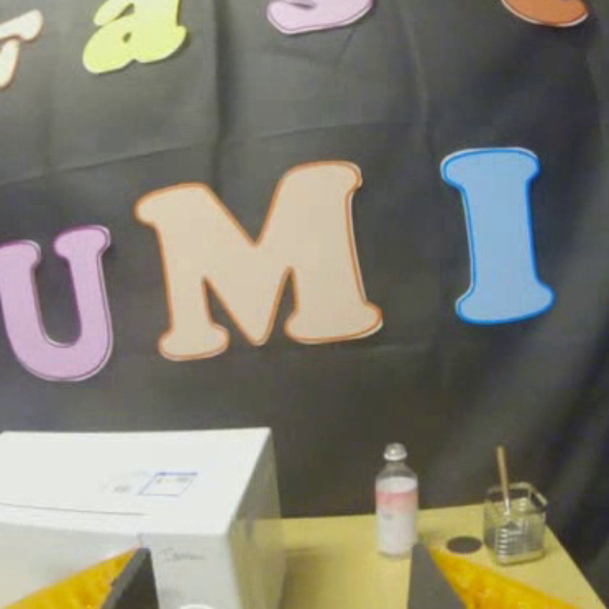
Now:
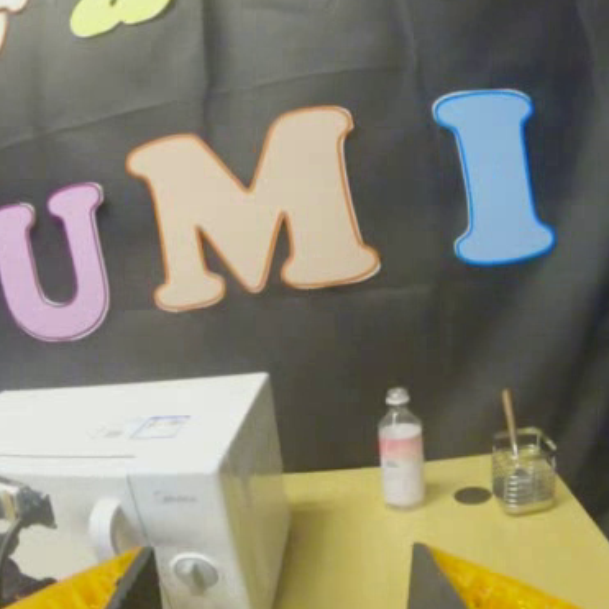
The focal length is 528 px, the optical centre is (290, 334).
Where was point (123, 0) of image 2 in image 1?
[137, 37]
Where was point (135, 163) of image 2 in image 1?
[144, 209]
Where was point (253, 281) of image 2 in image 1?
[257, 334]
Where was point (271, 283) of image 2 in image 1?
[275, 336]
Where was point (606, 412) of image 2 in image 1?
[597, 465]
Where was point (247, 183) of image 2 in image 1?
[254, 235]
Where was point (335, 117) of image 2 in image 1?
[344, 172]
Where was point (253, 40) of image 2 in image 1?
[266, 87]
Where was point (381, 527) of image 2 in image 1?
[375, 574]
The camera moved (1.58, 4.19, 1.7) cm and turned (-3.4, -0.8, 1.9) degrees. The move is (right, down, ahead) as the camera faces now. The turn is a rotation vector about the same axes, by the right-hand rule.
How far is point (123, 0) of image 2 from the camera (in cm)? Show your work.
In image 1: (137, 37)
Lens distortion: too large to triangulate
Depth by eye ≈ 75.3 cm
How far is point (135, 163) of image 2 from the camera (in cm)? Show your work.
In image 1: (144, 209)
Lens distortion: too large to triangulate
Depth by eye ≈ 79.6 cm
